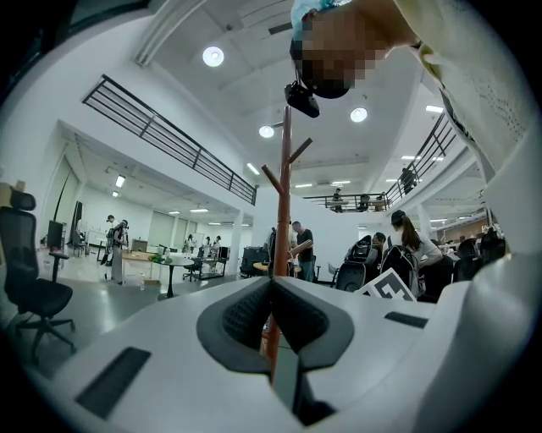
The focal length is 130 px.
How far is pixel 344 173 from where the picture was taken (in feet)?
19.127

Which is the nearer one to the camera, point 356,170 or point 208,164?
point 208,164

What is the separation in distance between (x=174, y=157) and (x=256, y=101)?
322.2 cm

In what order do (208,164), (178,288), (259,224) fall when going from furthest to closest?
1. (259,224)
2. (208,164)
3. (178,288)

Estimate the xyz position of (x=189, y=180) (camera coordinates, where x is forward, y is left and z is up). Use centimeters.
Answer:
(300.1, 216.6, 91.8)

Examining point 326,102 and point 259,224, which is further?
point 259,224

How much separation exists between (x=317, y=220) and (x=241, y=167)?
3.924 metres

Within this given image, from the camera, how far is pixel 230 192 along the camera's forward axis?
4540 mm

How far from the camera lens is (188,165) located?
119.65 inches

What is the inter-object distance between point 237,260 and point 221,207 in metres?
2.118

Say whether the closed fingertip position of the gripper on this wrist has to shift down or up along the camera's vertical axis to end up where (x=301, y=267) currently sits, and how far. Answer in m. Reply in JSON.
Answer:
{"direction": "down", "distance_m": 1.126}

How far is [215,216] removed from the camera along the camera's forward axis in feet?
18.139

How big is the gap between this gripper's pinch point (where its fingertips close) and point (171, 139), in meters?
4.024

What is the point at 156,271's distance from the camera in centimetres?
275.0

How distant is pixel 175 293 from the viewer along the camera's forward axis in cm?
213.4

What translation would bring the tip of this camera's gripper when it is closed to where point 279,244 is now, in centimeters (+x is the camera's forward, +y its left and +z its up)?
(20.5, -1.2, -2.1)

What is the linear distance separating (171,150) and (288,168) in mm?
3677

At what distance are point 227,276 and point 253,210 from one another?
303.9 cm

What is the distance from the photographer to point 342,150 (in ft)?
15.583

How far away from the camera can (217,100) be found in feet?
10.896

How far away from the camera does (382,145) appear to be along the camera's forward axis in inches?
152.41

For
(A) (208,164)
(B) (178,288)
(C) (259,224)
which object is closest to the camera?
(B) (178,288)

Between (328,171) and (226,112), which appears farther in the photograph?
(328,171)

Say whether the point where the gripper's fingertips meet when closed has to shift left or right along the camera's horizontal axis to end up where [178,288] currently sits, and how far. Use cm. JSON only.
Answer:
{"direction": "left", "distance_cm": 220.5}

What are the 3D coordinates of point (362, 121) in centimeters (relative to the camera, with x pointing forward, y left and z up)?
(334.5, -324.3, 332.8)

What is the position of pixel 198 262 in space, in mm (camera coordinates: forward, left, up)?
(3678, 2340, -1539)

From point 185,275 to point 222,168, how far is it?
394.9 centimetres
